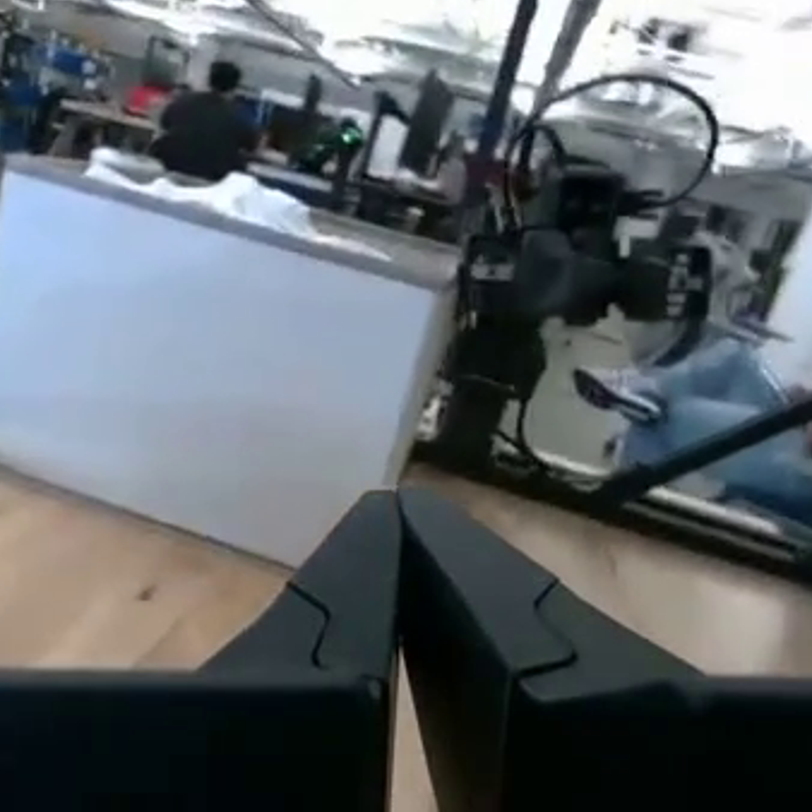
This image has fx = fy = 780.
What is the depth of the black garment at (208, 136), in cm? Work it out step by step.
Real span ≈ 42.9 cm
Endpoints: (162, 121), (251, 151)
Span in pixels = √((251 - 162)² + (151 - 121)²) = 94 px
Depth = focal length × real span / span in pixels = 780 × 42.9 / 94 = 356.0 cm
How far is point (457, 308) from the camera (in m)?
0.579
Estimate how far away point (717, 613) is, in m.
0.621
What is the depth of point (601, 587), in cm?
61.5
